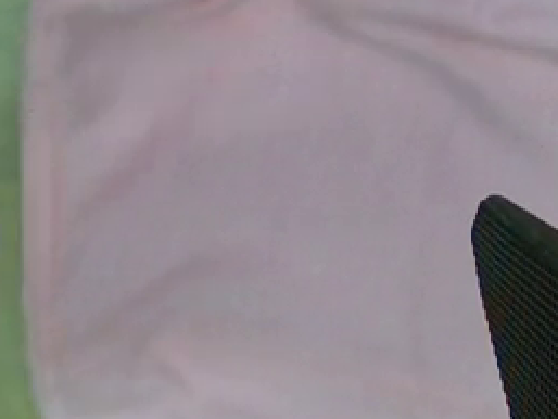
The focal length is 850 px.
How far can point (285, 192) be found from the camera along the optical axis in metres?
0.272

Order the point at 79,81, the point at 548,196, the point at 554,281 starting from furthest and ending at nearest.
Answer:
the point at 548,196 > the point at 79,81 > the point at 554,281

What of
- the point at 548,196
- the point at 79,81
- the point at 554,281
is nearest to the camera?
the point at 554,281

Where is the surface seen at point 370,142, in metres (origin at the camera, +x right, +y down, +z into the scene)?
(0.029, -0.022, 0.271)

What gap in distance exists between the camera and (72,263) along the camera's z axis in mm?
270

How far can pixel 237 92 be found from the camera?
0.264 meters

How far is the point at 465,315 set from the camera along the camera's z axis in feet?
0.938

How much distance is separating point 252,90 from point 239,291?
6.5 centimetres

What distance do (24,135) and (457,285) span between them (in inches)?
5.76

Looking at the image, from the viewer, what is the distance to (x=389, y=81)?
26.7cm

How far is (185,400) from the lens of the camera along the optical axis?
0.926 feet

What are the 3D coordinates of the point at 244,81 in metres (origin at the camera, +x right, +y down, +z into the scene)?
(-0.011, -0.040, 0.263)

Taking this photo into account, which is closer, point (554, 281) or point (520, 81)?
point (554, 281)

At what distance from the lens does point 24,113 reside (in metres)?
0.258

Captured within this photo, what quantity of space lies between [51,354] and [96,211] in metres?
0.049

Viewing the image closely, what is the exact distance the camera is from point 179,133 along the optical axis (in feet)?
0.867

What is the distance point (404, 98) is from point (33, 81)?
116 mm

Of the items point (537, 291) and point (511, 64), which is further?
point (511, 64)

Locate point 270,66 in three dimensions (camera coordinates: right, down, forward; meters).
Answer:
(-0.003, -0.045, 0.263)

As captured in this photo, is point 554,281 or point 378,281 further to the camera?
point 378,281

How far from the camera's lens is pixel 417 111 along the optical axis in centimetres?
27.0

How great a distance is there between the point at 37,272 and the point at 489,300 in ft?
0.546
